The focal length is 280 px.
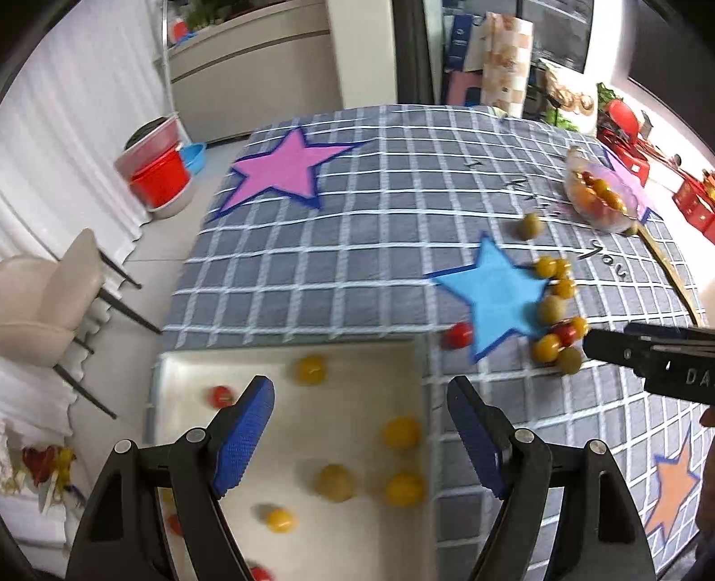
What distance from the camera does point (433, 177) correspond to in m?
0.32

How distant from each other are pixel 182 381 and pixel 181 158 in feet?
4.90

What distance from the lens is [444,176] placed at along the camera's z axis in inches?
12.56

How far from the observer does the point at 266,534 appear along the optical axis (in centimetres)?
13.9

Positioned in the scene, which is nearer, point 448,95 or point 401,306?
point 401,306

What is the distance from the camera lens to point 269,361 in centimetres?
20.9

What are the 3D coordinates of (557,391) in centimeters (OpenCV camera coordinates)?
(16.7, 8.2, 17.5)

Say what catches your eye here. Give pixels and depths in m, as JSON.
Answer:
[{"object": "checked cloth", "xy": [380, 214], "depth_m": 0.289}]

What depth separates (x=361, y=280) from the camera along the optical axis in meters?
0.25

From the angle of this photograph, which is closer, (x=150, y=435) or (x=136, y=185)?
(x=150, y=435)

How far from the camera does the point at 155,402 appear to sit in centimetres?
17.3

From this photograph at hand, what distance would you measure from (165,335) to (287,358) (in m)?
0.16

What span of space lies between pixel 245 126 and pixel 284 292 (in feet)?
6.04

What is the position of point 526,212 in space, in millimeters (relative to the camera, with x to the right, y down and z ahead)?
(198, -95, 276)

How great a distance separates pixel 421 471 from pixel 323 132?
18.59 inches

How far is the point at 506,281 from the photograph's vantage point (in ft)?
0.77

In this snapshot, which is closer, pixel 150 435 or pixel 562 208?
pixel 150 435

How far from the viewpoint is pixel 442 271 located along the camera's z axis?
0.808 feet
